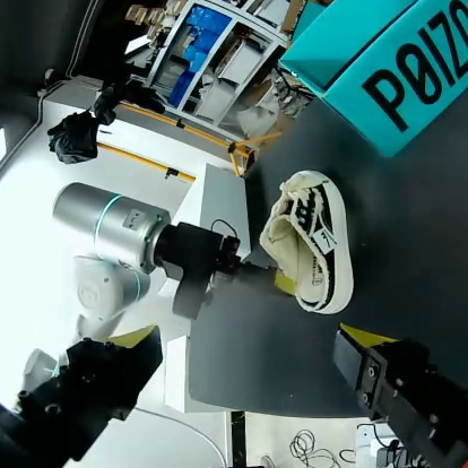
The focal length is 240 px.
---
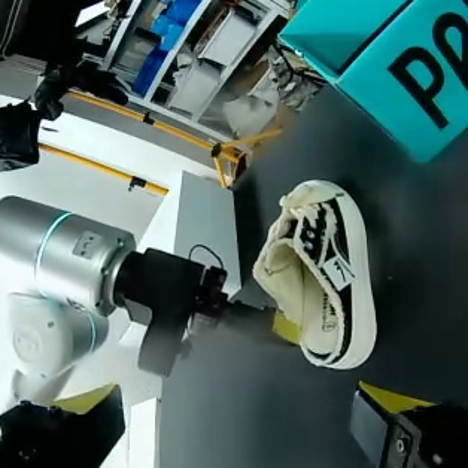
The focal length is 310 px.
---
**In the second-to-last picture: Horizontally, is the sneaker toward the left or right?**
Right.

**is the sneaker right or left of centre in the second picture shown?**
Right.

